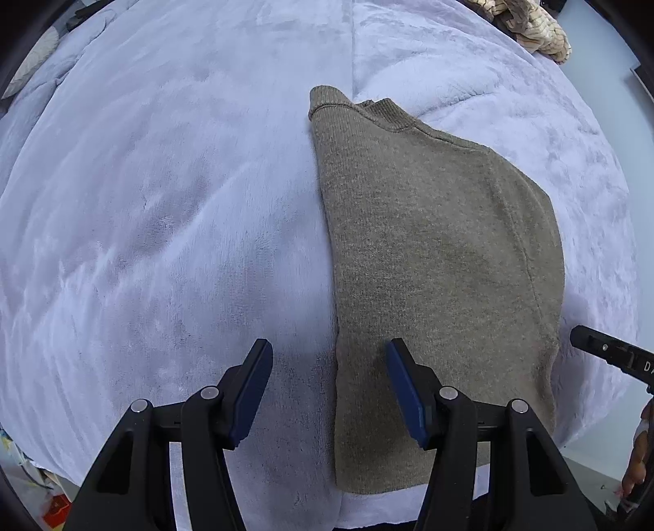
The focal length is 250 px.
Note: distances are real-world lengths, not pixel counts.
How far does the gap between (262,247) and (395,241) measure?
0.087 meters

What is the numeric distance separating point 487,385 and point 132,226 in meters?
0.299

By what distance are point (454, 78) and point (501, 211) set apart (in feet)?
0.660

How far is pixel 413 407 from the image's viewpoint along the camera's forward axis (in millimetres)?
75

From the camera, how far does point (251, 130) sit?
0.177 meters

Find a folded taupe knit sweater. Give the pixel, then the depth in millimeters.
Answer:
(429, 253), 143 millimeters

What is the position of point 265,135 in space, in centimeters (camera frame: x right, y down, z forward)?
(-5.2, -11.5, 17.8)

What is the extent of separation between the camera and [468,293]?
0.484 ft

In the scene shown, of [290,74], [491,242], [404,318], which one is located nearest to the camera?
[404,318]

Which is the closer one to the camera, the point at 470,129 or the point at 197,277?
the point at 197,277

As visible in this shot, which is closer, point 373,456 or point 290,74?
point 373,456

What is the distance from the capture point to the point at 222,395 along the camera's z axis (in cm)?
7.3

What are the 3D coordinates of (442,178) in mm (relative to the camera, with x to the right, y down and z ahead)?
(84, -73, 164)

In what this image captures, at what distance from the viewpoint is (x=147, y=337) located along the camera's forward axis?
5.73 inches

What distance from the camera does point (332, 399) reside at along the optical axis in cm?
15.9

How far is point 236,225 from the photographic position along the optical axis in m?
0.167

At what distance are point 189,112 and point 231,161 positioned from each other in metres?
0.078

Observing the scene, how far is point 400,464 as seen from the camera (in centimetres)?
13.4

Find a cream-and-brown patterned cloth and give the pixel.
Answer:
(531, 24)
